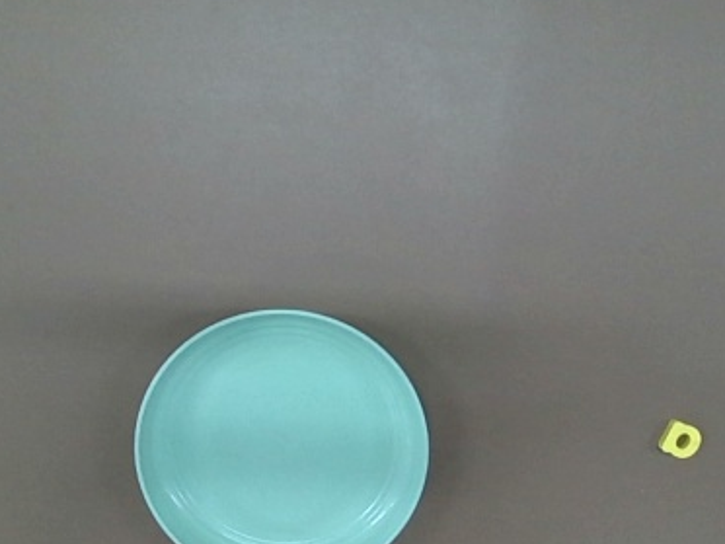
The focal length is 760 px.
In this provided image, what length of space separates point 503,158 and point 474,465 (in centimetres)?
21.3

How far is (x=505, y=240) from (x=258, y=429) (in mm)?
213

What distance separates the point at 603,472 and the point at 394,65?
318 millimetres

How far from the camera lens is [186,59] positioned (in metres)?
0.490

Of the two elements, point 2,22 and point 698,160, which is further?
point 698,160

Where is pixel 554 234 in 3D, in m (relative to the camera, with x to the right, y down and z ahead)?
(0.128, -0.024, 0.515)

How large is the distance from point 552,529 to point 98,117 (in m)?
0.425

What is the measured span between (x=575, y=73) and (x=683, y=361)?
0.691 ft

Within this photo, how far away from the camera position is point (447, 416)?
527 millimetres

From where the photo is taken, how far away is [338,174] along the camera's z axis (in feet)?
1.652

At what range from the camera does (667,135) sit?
51.0 cm

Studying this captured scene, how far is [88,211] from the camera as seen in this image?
0.498 metres

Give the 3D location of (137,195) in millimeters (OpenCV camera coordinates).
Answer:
(-148, -49, 499)

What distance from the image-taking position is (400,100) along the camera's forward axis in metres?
0.500

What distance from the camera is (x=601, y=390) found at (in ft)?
1.739

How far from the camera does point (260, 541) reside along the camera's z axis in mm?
524

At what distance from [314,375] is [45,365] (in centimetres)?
18.6

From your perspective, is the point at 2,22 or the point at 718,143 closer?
the point at 2,22

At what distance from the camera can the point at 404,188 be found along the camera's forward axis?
0.507 meters

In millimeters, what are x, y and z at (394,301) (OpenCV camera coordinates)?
(21, 21, 516)
